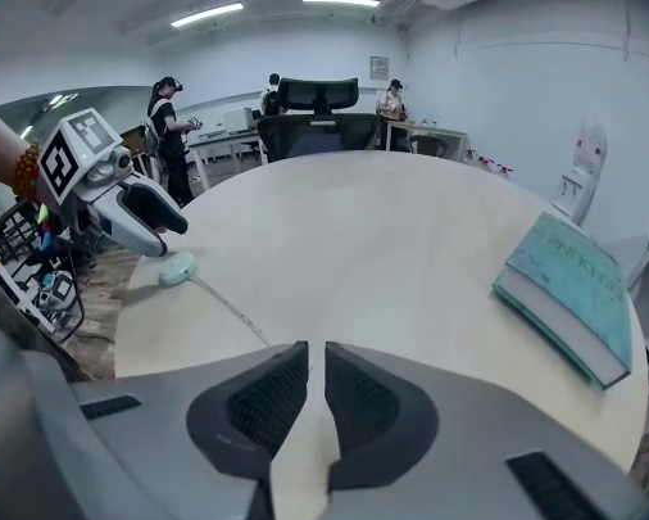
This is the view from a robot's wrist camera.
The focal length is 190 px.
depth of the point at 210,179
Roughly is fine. approximately 298 cm
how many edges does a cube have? 12 edges
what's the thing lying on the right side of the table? A thick teal book
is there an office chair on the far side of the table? Yes, there's a black office chair behind the table.
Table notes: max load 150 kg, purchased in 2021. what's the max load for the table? The table's max load is 150 kg.
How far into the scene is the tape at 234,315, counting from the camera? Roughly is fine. approximately 17 cm
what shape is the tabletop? Round
